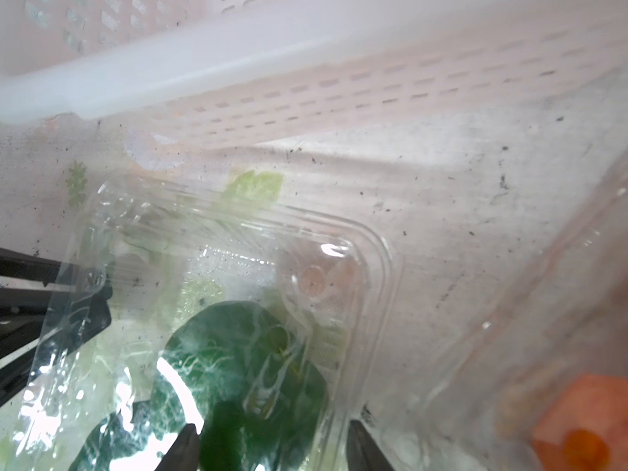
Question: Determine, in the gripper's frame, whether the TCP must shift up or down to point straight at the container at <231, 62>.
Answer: Up.

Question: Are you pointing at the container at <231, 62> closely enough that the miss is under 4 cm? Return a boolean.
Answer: False

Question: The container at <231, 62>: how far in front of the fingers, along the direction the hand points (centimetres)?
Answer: 2.7 cm.

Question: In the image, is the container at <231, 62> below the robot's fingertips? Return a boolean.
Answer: False.

